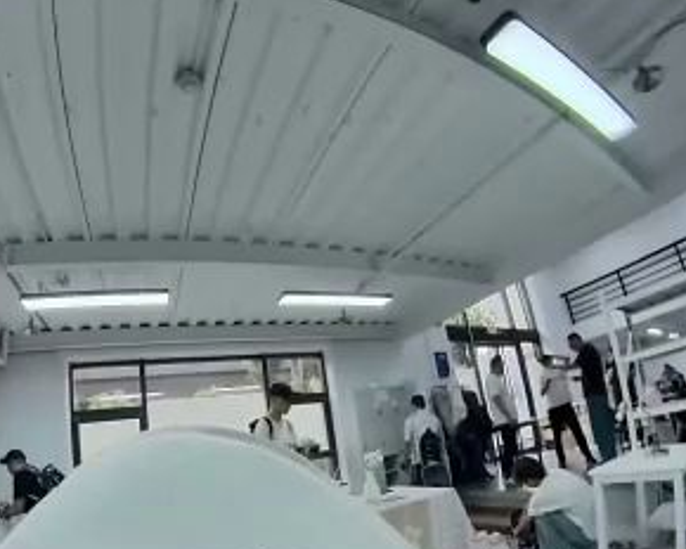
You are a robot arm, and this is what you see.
Give the depth of the surface at <455, 384> relative to the camera. Report lengths in cm.
Answer: 519
What is the depth value of the surface at <521, 235>, in cm?
Answer: 363
Need to know the nearer one: the surface at <60, 438> or the surface at <197, 154>.
Answer: surface at <197, 154>
Distance of the surface at <436, 91> from the lens, in cm?
Answer: 200
